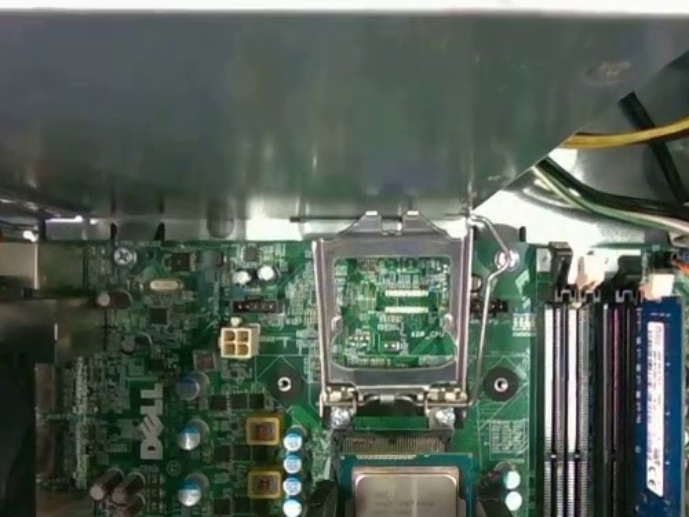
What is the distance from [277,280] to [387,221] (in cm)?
4.6

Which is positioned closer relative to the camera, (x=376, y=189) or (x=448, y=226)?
(x=376, y=189)

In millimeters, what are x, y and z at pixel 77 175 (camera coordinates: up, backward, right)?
(19, -129, -61)

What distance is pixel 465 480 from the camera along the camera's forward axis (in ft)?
0.48

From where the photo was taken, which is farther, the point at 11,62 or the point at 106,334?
the point at 106,334

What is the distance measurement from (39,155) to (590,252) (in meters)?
0.16

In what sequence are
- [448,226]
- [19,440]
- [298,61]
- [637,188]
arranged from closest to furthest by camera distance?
[298,61] < [19,440] < [448,226] < [637,188]

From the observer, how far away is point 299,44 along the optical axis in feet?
0.19

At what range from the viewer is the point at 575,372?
18.0 centimetres

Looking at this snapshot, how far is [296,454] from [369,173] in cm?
10.7

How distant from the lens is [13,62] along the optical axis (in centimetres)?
6.4

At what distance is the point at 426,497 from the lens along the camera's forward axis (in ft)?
0.48

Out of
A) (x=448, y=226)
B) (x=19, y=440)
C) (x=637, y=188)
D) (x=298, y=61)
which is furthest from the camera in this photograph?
(x=637, y=188)

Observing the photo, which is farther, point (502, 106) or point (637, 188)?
point (637, 188)

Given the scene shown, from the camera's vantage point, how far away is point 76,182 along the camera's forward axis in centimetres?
13.9

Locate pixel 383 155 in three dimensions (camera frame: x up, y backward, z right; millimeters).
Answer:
(20, -105, 8)

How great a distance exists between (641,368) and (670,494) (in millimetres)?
39

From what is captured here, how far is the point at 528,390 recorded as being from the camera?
7.30 inches

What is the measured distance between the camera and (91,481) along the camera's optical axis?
0.623ft

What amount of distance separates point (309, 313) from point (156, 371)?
0.06 meters

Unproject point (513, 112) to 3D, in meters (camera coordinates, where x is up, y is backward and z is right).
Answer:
(0.021, -0.078, 0.024)

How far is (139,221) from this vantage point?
201 millimetres

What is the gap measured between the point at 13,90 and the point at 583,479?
0.19m
